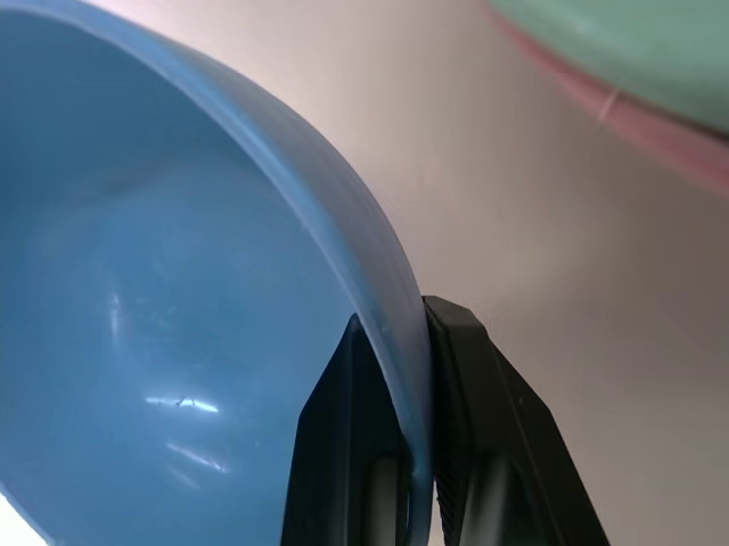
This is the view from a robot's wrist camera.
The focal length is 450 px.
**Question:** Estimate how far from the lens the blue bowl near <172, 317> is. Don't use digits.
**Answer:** One hundred forty-one millimetres

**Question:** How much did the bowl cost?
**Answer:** Can't tell from the photo.

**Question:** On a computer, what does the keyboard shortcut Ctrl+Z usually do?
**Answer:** Undoes the last action.

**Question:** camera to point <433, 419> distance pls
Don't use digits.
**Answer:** Sixty-eight millimetres

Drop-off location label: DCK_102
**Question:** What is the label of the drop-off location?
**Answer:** The drop-off location is labelled DCK_102.

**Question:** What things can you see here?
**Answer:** I can see a blue bowl, black gripper jaws, a pale surface, and part of a green item and a pinkish-red item.

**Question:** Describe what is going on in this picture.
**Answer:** A black two-fingered gripper has its jaws on either side of the rim of a shiny blue bowl. The bowl is above a plain, pale surface. Part of something green and something pink or red shows in the upper right corner.

